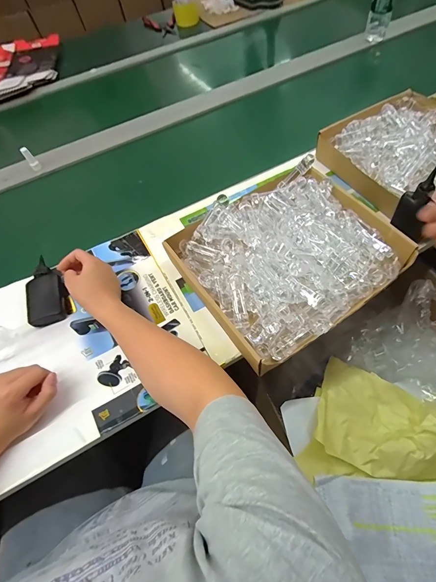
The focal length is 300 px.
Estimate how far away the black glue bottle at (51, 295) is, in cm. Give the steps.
Endpoints: (41, 255), (46, 326)
True size ≈ 12.3 cm
Size in the image = sqrt((46 - 41)^2 + (326 - 255)^2) = 71 px
Depth = focal length * true size / size in the image = 300 * 12.3 / 71 = 52.0 cm
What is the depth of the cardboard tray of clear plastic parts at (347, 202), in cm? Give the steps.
Endpoints: (218, 324), (380, 212)
True size ≈ 32.5 cm
Size in the image = sqrt((380 - 218)^2 + (324 - 212)^2) = 197 px
Depth = focal length * true size / size in the image = 300 * 32.5 / 197 = 49.5 cm
